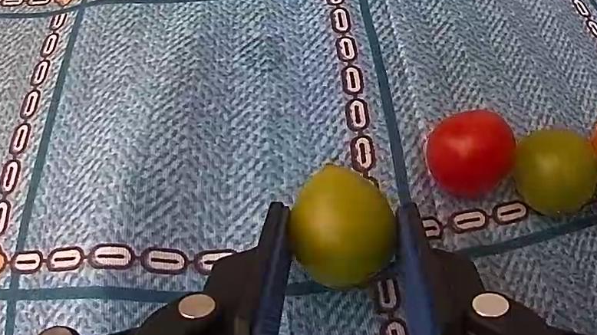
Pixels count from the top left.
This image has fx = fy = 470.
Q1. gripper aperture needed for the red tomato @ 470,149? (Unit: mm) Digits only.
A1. 28

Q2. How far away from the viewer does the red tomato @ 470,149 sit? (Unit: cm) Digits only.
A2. 13.5

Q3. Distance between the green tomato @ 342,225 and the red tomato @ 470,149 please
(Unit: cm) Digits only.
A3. 4.8

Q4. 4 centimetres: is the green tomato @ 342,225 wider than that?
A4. nope

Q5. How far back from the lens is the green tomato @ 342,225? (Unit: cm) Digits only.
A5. 11.0

